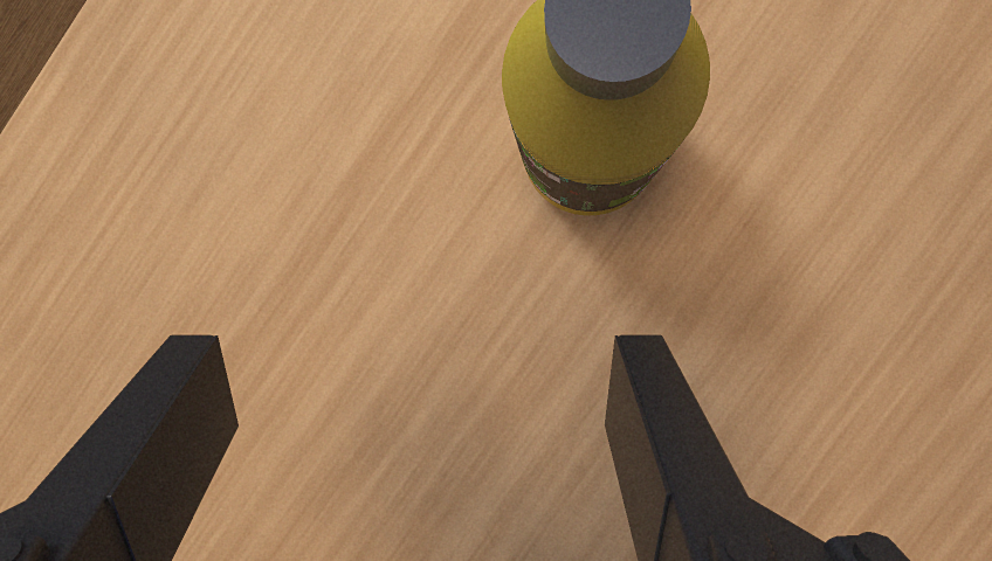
does the bottle located at column 603, row 96 fall within 4 inches of gripper tips
a. Yes
b. No
a
In the direction the fingers point, how far is the surface at column 378, row 293 ahead of the jaws?
a. 6 inches
b. 3 inches
a
Please tell me if, in the camera image, the end effector must shift up or down to be aimed at the surface at column 870, row 42.
a. down
b. up
b
With respect to the gripper, is the surface at column 270, row 477 located on the left or on the right?
a. right
b. left
b
how much left or right till im lined up with the surface at column 870, row 42
a. right by 6 inches
b. left by 6 inches
a
